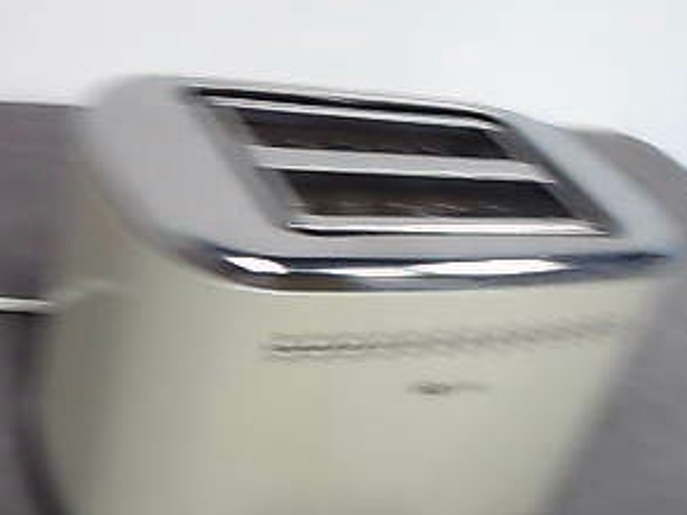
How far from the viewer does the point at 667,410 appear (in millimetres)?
692

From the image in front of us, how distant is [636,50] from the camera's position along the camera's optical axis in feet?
3.594

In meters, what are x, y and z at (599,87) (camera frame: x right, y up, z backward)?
(0.263, 0.174, -1.103)

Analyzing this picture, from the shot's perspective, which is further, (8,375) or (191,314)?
(8,375)

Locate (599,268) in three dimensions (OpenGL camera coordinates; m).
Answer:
(0.103, -0.004, -0.427)

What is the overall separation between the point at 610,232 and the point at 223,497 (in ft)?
0.649

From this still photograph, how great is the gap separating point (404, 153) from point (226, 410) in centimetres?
18.3

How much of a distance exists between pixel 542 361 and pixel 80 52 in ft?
1.696

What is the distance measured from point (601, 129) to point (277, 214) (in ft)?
2.714

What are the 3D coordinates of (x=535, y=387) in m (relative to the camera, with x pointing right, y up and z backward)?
(0.082, -0.055, -0.448)

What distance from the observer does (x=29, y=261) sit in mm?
641

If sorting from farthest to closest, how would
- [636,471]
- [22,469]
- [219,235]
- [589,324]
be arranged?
1. [636,471]
2. [22,469]
3. [589,324]
4. [219,235]

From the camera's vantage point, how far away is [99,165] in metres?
0.394

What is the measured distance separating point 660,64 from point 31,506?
0.858 metres

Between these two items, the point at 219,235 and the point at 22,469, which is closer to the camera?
the point at 219,235

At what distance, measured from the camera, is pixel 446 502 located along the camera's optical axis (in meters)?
0.469

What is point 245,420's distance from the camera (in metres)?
0.384

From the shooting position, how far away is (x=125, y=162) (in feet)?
1.277

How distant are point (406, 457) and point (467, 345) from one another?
0.192 ft

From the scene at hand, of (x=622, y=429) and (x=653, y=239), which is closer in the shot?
(x=653, y=239)

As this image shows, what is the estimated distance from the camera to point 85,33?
2.700ft

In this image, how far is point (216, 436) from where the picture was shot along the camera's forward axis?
0.386 m

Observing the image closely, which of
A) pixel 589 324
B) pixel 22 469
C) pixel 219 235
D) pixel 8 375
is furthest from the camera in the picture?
pixel 8 375
